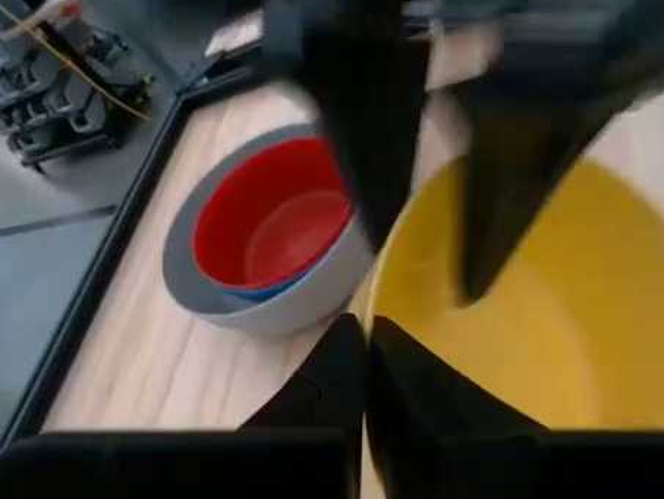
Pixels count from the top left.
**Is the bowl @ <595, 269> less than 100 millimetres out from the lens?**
no

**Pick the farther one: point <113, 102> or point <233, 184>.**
point <113, 102>

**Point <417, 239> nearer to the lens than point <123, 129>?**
yes

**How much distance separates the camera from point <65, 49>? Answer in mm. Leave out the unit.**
2650

